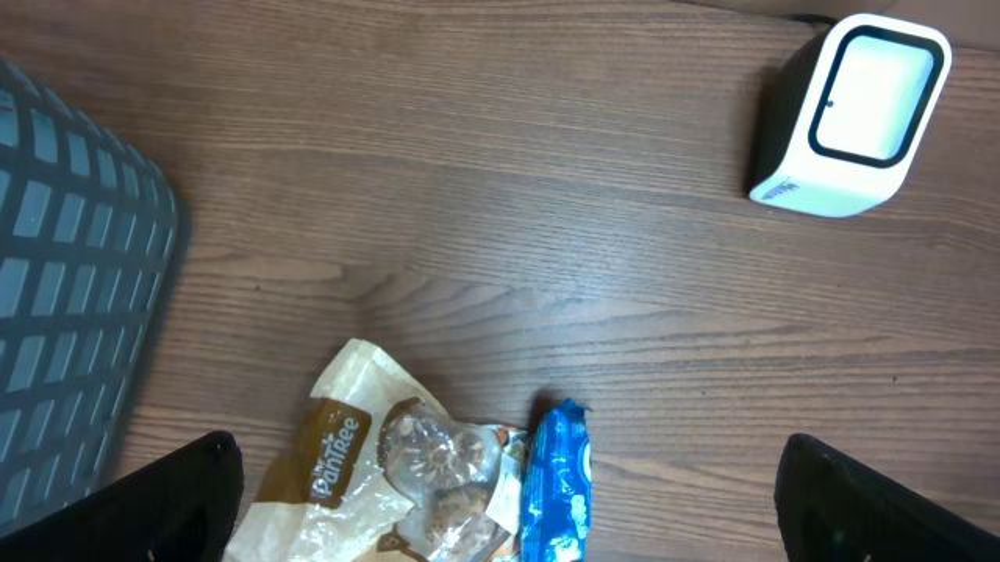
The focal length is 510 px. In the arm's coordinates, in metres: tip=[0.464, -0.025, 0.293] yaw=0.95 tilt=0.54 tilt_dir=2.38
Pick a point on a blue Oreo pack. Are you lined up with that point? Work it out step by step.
Blue Oreo pack: pixel (557, 481)
Going straight down, the gripper lands at: (468, 355)
Gap right in the picture ≈ 0.062 m
Gap up in the picture ≈ -0.083 m
Picture right, in the arm's axes = (cos(yaw), sin(yaw)) = (cos(0.95), sin(0.95)) = (0.582, 0.813)
Picture up, in the arm's axes = (-sin(yaw), cos(yaw)) = (-0.813, 0.582)
Move = gap right × picture right + gap up × picture up = 0.062 × (0.582, 0.813) + (-0.083) × (-0.813, 0.582) = (0.104, 0.002) m
New position = tip + move = (0.464, -0.025) + (0.104, 0.002) = (0.568, -0.023) m
Distance to move = √(0.104² + 0.002²) = 0.104 m
Lined up (within 0.02 m)? 0.104 ≥ 0.02, so no
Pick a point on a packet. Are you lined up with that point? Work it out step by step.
Packet: pixel (391, 489)
Going straight down, the gripper lands at: (468, 355)
Gap right in the picture ≈ -0.052 m
Gap up in the picture ≈ -0.090 m
Picture right, in the arm's axes = (cos(yaw), sin(yaw)) = (cos(0.95), sin(0.95)) = (0.582, 0.813)
Picture up, in the arm's axes = (-sin(yaw), cos(yaw)) = (-0.813, 0.582)
Move = gap right × picture right + gap up × picture up = -0.052 × (0.582, 0.813) + (-0.090) × (-0.813, 0.582) = (0.043, -0.095) m
New position = tip + move = (0.464, -0.025) + (0.043, -0.095) = (0.507, -0.120) m
Distance to move = √(0.043² + (-0.095)²) = 0.104 m
Lined up (within 0.02 m)? 0.104 ≥ 0.02, so no
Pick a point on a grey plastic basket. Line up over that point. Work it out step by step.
Grey plastic basket: pixel (96, 227)
Going straight down, the gripper lands at: (468, 355)
Gap right in the picture ≈ -0.207 m
Gap up in the picture ≈ 0.076 m
Picture right, in the arm's axes = (cos(yaw), sin(yaw)) = (cos(0.95), sin(0.95)) = (0.582, 0.813)
Picture up, in the arm's axes = (-sin(yaw), cos(yaw)) = (-0.813, 0.582)
Move = gap right × picture right + gap up × picture up = -0.207 × (0.582, 0.813) + 0.076 × (-0.813, 0.582) = (-0.182, -0.124) m
New position = tip + move = (0.464, -0.025) + (-0.182, -0.124) = (0.282, -0.149) m
Distance to move = √((-0.182)² + (-0.124)²) = 0.220 m
Already lined up (within 0.02 m)? 0.220 ≥ 0.02, so no
